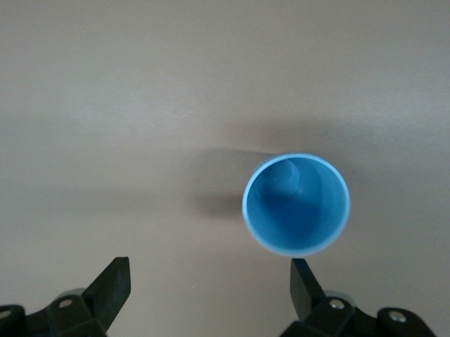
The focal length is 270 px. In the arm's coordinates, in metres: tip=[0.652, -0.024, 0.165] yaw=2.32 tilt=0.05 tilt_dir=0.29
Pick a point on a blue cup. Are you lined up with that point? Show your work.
Blue cup: pixel (296, 200)
Where the gripper would land: (221, 207)
Error right in the picture ≈ 0.085 m
Error up in the picture ≈ 0.008 m
Picture right, in the arm's axes = (cos(yaw), sin(yaw)) = (cos(2.32), sin(2.32)) = (-0.681, 0.732)
Picture up, in the arm's axes = (-sin(yaw), cos(yaw)) = (-0.732, -0.681)
Move = error right × picture right + error up × picture up = 0.085 × (-0.681, 0.732) + 0.008 × (-0.732, -0.681) = (-0.064, 0.057) m
Target = tip + move = (0.652, -0.024) + (-0.064, 0.057) = (0.588, 0.033) m
Length of the move = √((-0.064)² + 0.057²) = 0.086 m
Lined up (within 0.02 m)? 0.086 ≥ 0.02, so no
